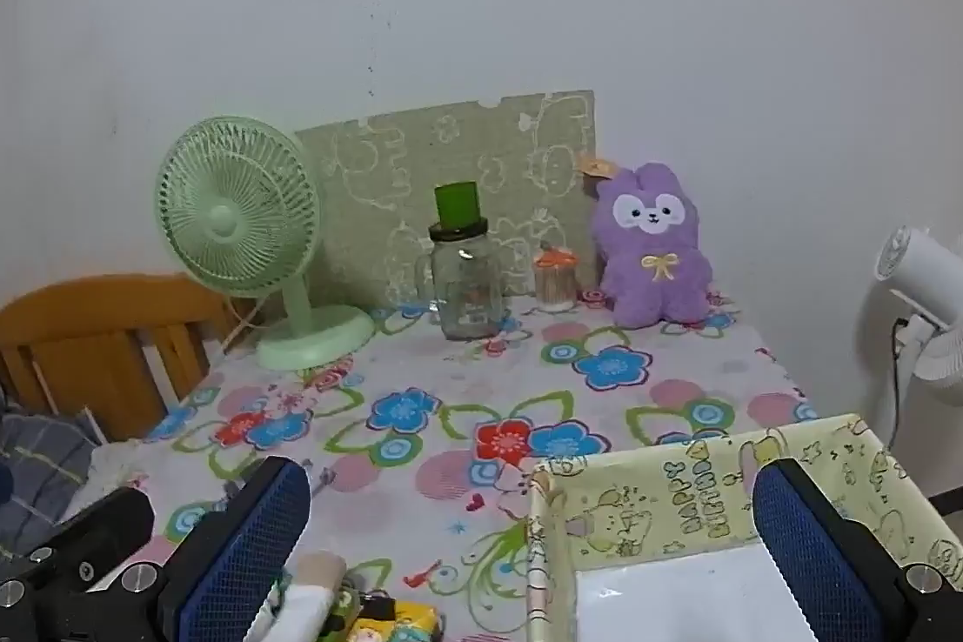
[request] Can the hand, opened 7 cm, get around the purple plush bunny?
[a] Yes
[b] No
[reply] b
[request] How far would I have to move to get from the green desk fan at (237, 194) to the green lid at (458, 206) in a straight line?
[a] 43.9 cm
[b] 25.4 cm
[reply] b
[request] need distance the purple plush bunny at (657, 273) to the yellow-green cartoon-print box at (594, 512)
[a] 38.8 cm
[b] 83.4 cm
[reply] a
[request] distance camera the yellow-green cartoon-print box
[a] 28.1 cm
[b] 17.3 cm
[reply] a
